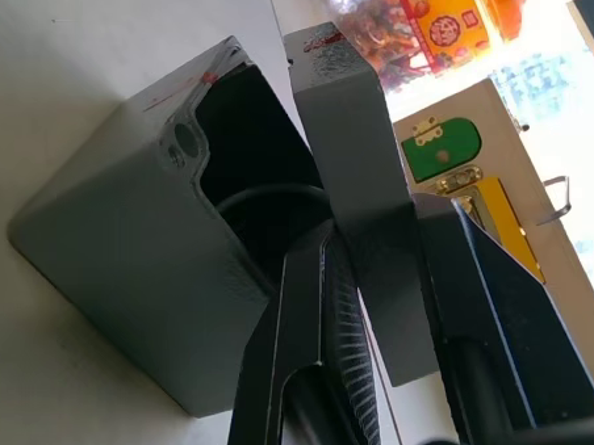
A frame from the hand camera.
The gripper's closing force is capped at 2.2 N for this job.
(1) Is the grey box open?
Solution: Yes, the grey box is open.
(2) Estimate how far from the lens the box located at (139, 265) is. (in centimetres)
Solution: 10.3 cm
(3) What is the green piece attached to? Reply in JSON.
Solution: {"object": "green piece", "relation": "on", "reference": "tan board"}
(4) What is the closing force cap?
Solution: 2.2 N
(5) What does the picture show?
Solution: A black gripper reaches toward an open grey box on a pale surface, with a tan board holding colourful latches and a bright plastic package nearby.
